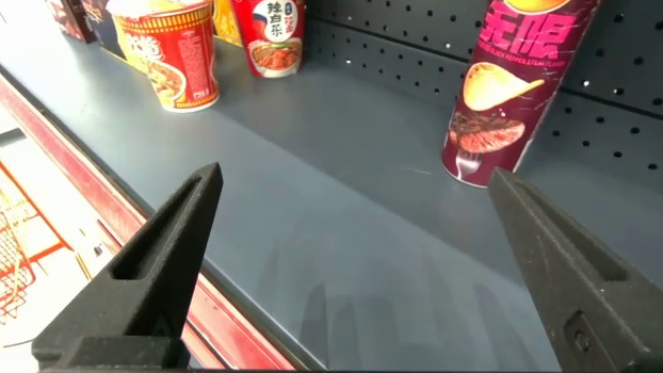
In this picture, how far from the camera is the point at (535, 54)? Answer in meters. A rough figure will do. 0.23 m
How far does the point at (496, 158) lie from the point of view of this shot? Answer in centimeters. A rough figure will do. 29 cm
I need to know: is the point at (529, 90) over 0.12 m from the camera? yes
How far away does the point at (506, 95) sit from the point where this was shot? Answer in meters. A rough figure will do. 0.25 m
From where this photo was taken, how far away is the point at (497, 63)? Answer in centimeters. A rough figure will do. 25 cm
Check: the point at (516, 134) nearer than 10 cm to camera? no
